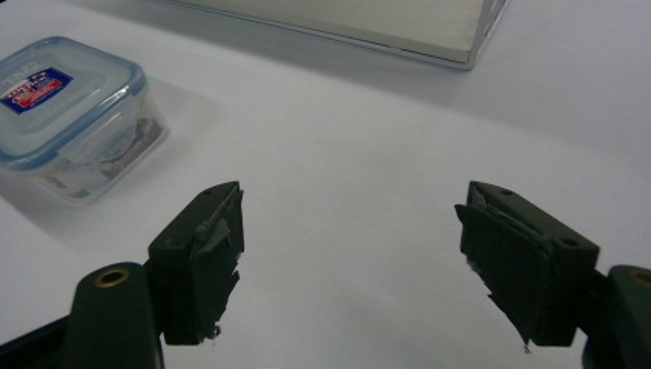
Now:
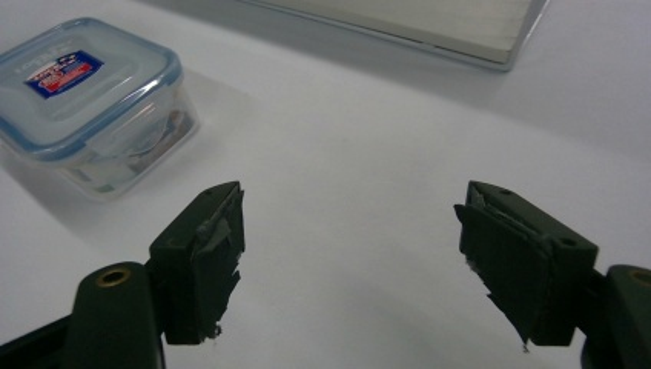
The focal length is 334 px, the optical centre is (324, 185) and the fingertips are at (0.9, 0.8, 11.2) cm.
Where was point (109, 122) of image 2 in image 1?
[79, 132]
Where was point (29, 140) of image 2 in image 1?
[5, 152]
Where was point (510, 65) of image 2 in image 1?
[471, 64]
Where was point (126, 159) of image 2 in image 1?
[98, 165]
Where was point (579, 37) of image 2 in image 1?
[536, 35]
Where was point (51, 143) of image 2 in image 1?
[25, 154]
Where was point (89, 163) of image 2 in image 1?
[63, 171]
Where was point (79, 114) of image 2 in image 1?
[51, 126]
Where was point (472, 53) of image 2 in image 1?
[435, 54]
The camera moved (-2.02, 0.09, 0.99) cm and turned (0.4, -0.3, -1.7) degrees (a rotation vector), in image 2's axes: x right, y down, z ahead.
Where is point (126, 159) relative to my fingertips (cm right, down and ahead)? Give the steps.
Same point in image 1: (98, 165)
Lens distortion: small
With the camera's turn undone = (98, 165) rotated by (-0.4, 0.3, 1.7) degrees = (101, 161)
Parallax in x = 101 − 126 = -25 px
Pixels from centre = 101 − 324 = -223 px
Depth = (focal length × move right − pixels from centre × move ahead) / parallax = (334 × (-2.02) − (-223) × 0.99) / (-25) = (-674.68 − (-220.77)) / (-25) = -453.91 / (-25) = 18.2 cm
Right of the camera = (x − centre x) × depth / focal length = (126 − 324) × 18.2 / 334 = -10.8 cm
Down from the camera = (y − centre y) × depth / focal length = (159 − 185) × 18.2 / 334 = -1.4 cm
Offset = (right, down, depth) − fingertips = (-10.8, -1.4, 18.2) − (0.9, 0.8, 11.2) = (-11.7, -2.2, 7.0) cm
If I closed now, would that point be between the fingertips? no
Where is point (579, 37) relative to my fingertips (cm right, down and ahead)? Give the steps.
Same point in image 1: (536, 35)
Lens distortion: small
With the camera's turn undone = (536, 35) rotated by (-0.4, 0.3, 1.7) degrees = (542, 44)
Parallax in x = 542 − 579 = -37 px
Pixels from centre = 542 − 324 = 218 px
Depth = (focal length × move right − pixels from centre × move ahead) / parallax = (334 × (-2.02) − 218 × 0.99) / (-37) = (-674.68 − 215.82) / (-37) = -890.5 / (-37) = 24.1 cm
Right of the camera ≈ 18.6 cm
Down from the camera ≈ -10.8 cm
Offset = (right, down, depth) − fingertips = (18.6, -10.8, 24.1) − (0.9, 0.8, 11.2) = (17.7, -11.6, 12.9) cm
If I closed now, would that point be between the fingertips? no
